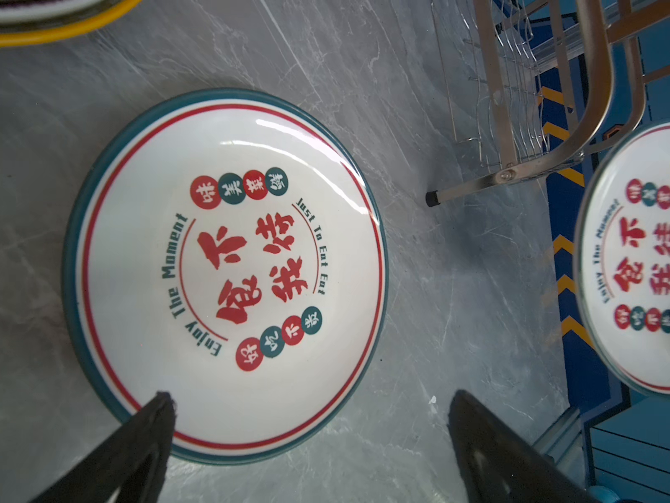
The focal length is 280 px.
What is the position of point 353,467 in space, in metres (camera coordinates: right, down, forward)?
(0.013, 0.157, 0.222)

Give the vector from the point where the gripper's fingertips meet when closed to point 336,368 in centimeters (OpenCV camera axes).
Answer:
(0.7, 2.6, 9.9)

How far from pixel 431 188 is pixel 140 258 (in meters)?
0.296

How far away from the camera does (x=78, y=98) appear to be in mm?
128

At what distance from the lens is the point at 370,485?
0.765 ft

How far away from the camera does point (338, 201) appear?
207 mm

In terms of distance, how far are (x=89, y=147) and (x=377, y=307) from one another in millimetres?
199

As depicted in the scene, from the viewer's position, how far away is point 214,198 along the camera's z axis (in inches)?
6.28

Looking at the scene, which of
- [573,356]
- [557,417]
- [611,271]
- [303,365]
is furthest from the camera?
[573,356]

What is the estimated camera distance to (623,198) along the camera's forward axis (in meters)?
0.240

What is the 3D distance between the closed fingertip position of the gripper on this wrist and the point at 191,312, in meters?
0.089

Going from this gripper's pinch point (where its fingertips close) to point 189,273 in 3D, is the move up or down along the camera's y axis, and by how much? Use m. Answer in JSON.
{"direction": "up", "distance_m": 0.038}

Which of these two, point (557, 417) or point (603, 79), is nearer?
point (603, 79)

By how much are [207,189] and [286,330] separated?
3.75 inches

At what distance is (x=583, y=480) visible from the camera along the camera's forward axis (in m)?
0.602

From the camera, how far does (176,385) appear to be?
0.137 metres

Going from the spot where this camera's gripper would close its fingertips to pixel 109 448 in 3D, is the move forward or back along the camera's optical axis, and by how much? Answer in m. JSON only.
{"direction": "back", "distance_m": 0.032}

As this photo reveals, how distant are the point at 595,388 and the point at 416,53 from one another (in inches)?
27.55

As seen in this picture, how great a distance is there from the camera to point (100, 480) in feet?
0.190

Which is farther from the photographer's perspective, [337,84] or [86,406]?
[337,84]

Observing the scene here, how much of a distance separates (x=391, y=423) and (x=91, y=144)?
28.5 centimetres

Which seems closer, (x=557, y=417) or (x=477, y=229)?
(x=477, y=229)

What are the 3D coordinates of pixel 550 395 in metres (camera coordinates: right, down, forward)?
(0.378, 0.237, 0.529)

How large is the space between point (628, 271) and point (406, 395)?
0.679 ft

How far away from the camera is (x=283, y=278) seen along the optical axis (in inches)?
7.31

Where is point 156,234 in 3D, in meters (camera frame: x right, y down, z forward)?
(-0.092, -0.008, 0.139)

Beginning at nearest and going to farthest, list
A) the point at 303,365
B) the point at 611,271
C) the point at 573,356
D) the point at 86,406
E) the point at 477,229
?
the point at 86,406 < the point at 303,365 < the point at 611,271 < the point at 477,229 < the point at 573,356
